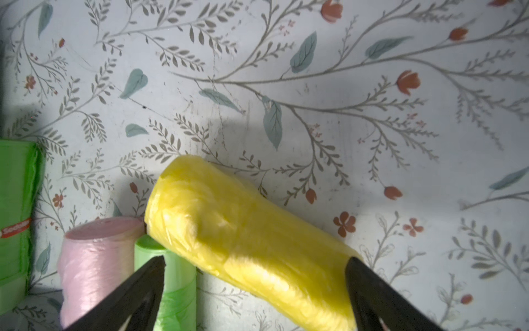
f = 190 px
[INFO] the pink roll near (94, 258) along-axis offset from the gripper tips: 2 centimeters
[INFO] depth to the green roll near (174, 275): 12 centimeters
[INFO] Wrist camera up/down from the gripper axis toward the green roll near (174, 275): down
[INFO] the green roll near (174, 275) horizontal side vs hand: left
